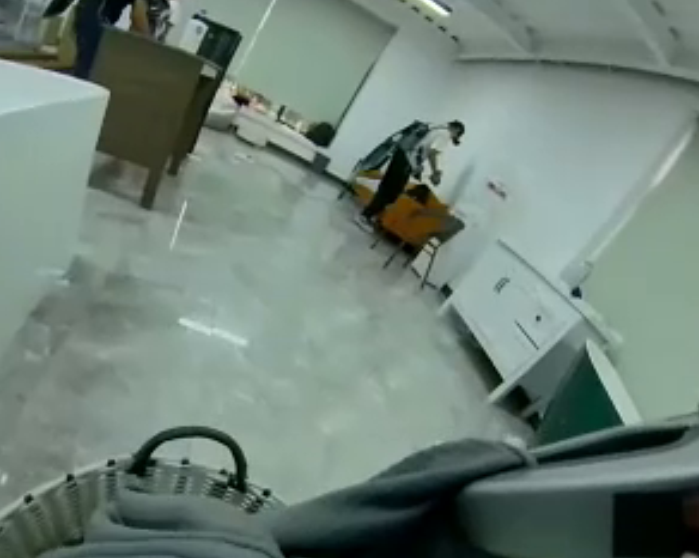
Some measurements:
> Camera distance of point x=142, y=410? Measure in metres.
0.715 m
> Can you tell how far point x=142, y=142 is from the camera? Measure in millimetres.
1479 mm
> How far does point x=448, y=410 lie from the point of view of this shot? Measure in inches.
66.6 in
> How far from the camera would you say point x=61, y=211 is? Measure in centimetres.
78.0 cm
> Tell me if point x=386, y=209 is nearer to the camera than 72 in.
no
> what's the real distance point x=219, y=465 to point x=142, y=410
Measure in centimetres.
23.0 cm
